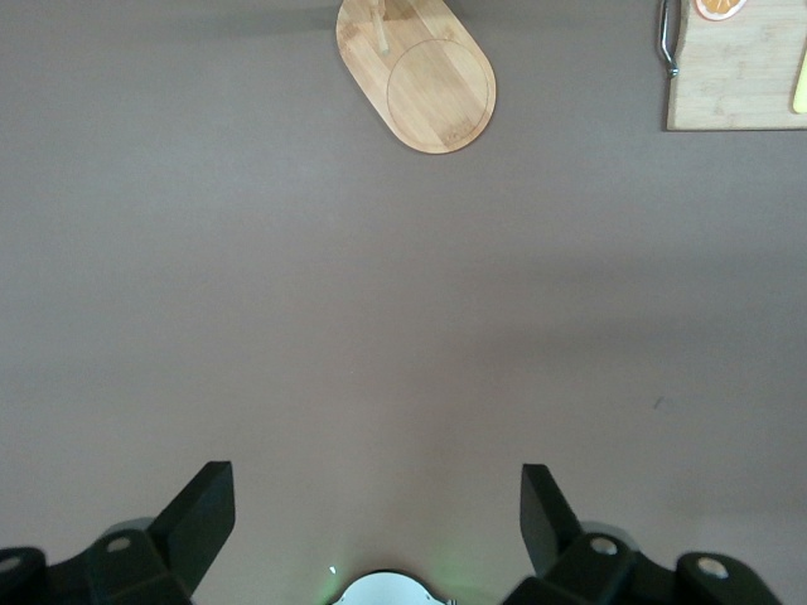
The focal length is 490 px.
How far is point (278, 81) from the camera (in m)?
0.583
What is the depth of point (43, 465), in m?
0.691
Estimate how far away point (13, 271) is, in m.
0.634
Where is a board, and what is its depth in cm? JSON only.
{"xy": [416, 63], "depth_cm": 56.7}
